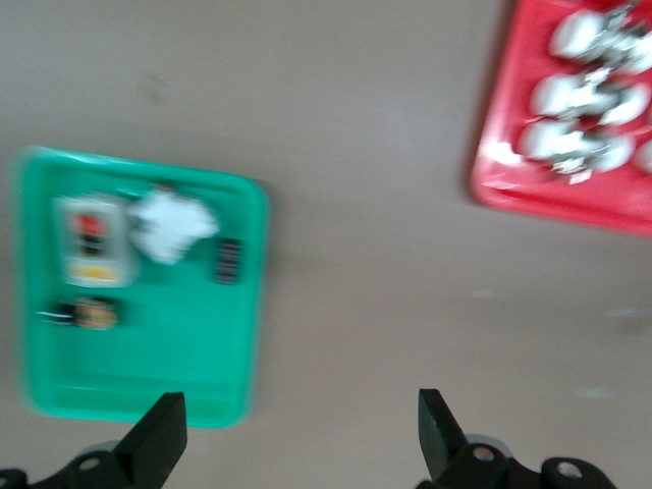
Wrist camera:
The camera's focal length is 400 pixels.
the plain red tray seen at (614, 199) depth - 50 cm
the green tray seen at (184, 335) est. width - 28 cm
